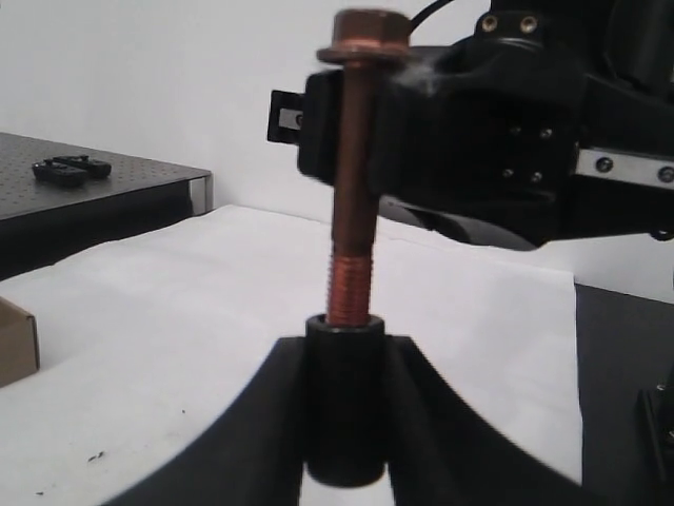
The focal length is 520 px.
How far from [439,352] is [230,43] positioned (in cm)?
65.8

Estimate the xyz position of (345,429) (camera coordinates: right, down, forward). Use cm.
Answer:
(0.2, 3.8, 10.1)

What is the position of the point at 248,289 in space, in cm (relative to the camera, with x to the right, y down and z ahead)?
(-10.6, 7.0, 61.6)

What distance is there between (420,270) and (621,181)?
58.0cm

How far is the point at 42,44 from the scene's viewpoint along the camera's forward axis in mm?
1091

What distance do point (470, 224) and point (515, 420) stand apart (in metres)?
0.333

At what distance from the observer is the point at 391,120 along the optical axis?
0.333ft

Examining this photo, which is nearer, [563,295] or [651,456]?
[651,456]

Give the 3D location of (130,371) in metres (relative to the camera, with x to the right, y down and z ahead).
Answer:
(-0.175, 0.119, 0.441)

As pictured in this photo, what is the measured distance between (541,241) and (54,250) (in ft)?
2.305

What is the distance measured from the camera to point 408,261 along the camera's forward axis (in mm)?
749

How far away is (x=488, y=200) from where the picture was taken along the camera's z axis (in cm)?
13.9

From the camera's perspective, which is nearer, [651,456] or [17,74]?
[651,456]

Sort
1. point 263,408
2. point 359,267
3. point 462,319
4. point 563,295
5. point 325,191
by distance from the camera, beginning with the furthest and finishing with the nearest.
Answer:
point 325,191
point 563,295
point 462,319
point 359,267
point 263,408

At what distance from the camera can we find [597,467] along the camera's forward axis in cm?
37.4

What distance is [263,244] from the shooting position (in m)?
0.775

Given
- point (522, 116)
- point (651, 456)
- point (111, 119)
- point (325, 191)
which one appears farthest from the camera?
point (111, 119)

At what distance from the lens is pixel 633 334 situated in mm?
585

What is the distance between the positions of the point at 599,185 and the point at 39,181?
0.847 metres

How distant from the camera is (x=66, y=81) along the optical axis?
3.578ft

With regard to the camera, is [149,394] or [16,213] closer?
[149,394]

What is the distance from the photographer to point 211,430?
79mm

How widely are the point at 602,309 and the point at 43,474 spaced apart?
604 millimetres
